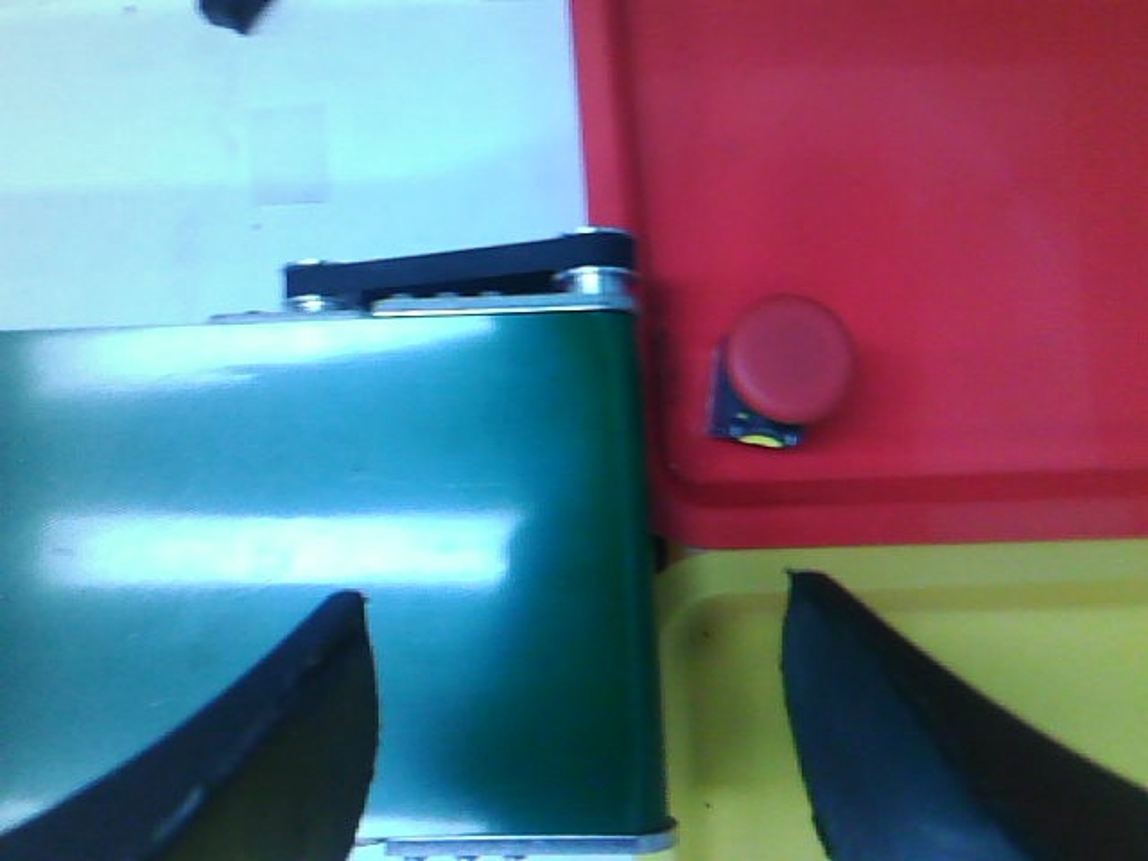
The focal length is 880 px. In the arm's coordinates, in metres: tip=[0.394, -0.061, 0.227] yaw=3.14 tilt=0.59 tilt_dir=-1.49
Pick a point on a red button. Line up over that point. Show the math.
Red button: at (786, 348)
Where the gripper would land: (612, 632)
Offset right in the image ≈ 0.056 m
Offset up in the image ≈ 0.081 m
Image right, in the arm's axes = (cos(yaw), sin(yaw)) = (cos(3.14), sin(3.14)) = (-1.000, 0.002)
Image up, in the arm's axes = (-sin(yaw), cos(yaw)) = (-0.002, -1.000)
Move = offset right × image right + offset up × image up = 0.056 × (-1.000, 0.002) + 0.081 × (-0.002, -1.000) = (-0.056, -0.081) m
New position = tip + move = (0.394, -0.061) + (-0.056, -0.081) = (0.338, -0.142) m
Distance to move = √((-0.056)² + (-0.081)²) = 0.098 m
Lined up already (within 0.02 m)? 0.098 ≥ 0.02, so no
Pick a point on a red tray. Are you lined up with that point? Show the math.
Red tray: at (926, 169)
Where the gripper would land: (612, 632)
Offset right in the image ≈ 0.131 m
Offset up in the image ≈ 0.174 m
Image right, in the arm's axes = (cos(yaw), sin(yaw)) = (cos(3.14), sin(3.14)) = (-1.000, 0.002)
Image up, in the arm's axes = (-sin(yaw), cos(yaw)) = (-0.002, -1.000)
Move = offset right × image right + offset up × image up = 0.131 × (-1.000, 0.002) + 0.174 × (-0.002, -1.000) = (-0.131, -0.174) m
New position = tip + move = (0.394, -0.061) + (-0.131, -0.174) = (0.263, -0.235) m
Distance to move = √((-0.131)² + (-0.174)²) = 0.218 m
Lined up (within 0.02 m)? 0.218 ≥ 0.02, so no
